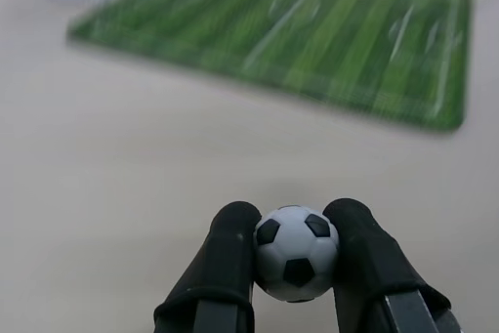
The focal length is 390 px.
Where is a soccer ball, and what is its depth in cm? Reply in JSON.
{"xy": [295, 252], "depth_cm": 7.9}
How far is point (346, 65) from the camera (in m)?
0.225
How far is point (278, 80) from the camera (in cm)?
21.6
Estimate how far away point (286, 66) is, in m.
0.226
